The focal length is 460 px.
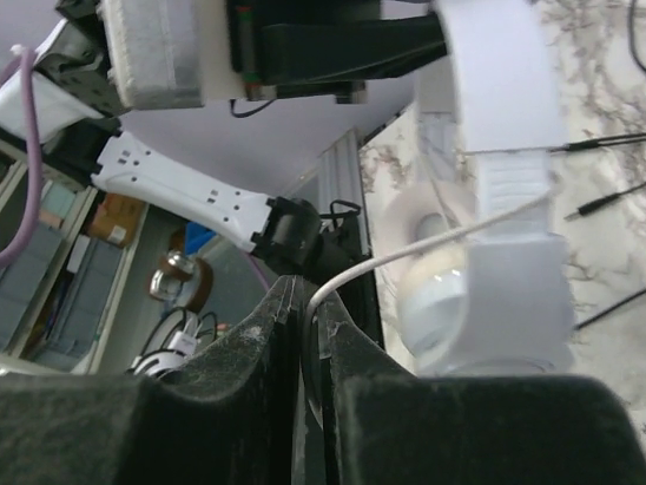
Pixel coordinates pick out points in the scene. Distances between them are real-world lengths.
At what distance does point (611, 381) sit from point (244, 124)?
0.657 meters

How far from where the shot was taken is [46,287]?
2.048 meters

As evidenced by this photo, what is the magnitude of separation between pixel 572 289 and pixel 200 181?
393 mm

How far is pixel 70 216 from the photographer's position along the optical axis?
2405mm

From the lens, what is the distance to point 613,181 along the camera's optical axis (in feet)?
1.334

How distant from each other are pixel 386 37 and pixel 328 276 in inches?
16.80

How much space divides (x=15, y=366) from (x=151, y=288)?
114.4 cm

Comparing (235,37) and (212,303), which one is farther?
(212,303)

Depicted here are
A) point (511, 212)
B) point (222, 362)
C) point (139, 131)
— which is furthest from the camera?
point (139, 131)

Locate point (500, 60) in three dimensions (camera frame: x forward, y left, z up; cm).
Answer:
(15.2, -6.0, 6.1)

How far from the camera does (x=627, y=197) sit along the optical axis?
39.0 cm

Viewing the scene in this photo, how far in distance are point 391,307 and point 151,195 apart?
0.300m

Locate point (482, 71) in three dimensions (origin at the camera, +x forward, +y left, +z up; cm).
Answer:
(15.2, -5.3, 5.7)

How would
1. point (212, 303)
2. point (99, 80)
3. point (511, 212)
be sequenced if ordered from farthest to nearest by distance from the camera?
point (212, 303)
point (99, 80)
point (511, 212)

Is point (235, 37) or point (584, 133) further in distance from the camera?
point (584, 133)

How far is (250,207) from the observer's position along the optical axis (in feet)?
1.769

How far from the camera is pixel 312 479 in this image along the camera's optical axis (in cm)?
51.1

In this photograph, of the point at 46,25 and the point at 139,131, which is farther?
the point at 139,131

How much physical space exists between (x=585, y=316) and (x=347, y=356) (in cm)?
35.8

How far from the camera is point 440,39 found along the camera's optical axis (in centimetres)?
19.8

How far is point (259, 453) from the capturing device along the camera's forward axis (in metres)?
0.074

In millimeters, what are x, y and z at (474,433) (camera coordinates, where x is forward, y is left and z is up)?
(31, -10, -13)

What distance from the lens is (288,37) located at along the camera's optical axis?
17.6 cm
